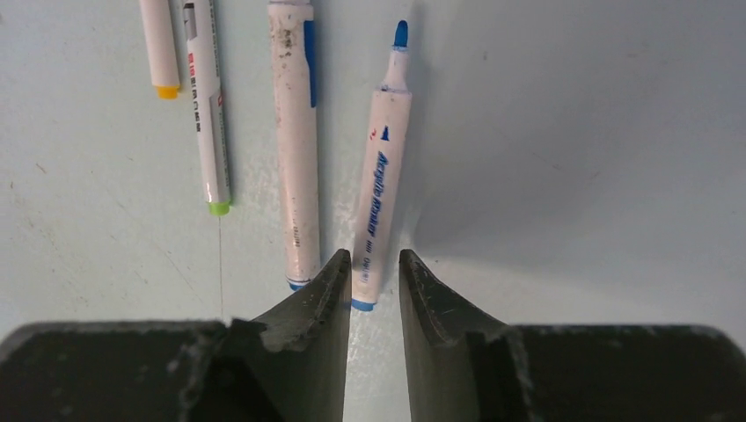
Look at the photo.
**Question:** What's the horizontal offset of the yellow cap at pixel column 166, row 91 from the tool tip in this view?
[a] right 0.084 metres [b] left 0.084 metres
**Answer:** b

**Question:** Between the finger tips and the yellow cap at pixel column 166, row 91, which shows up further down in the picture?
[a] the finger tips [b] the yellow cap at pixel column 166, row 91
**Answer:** a

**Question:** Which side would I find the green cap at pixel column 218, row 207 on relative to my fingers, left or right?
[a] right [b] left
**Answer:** b

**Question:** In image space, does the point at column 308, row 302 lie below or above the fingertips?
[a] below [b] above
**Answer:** a

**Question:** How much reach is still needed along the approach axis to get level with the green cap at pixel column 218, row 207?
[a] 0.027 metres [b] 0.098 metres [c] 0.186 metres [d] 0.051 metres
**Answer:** a

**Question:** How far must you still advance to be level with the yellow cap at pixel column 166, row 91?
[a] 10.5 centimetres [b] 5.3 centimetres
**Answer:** b

